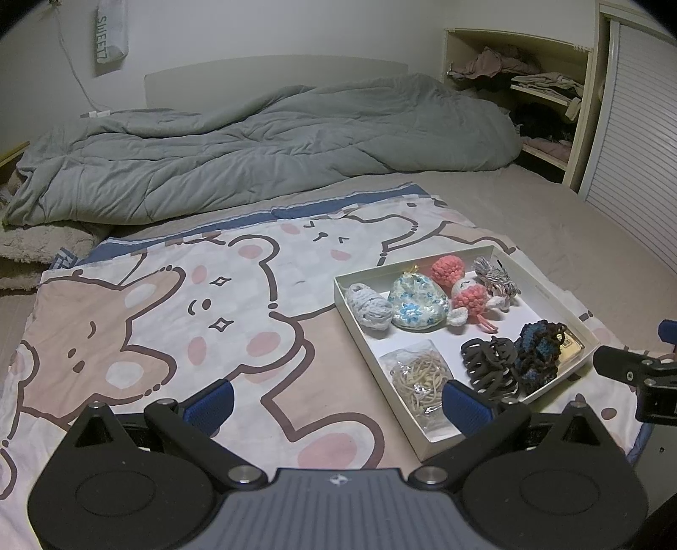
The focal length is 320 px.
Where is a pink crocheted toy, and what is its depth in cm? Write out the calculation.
Pixel: (447, 270)
Edge pixels: (436, 282), (460, 258)
Size in pixels = √((460 − 436)² + (282 − 258)²) = 34 px
True size ≈ 5.3 cm
Depth = focal length × true size ÷ size in pixels = 320 × 5.3 ÷ 34 = 49.9 cm
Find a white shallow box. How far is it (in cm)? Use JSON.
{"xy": [537, 304], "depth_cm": 45.3}
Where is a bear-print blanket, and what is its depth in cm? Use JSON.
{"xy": [163, 320], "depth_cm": 43.8}
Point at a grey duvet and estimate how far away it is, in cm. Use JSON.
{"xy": [127, 166], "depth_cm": 62.7}
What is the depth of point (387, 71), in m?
1.151
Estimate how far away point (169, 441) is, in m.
0.071
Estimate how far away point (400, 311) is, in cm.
43.6
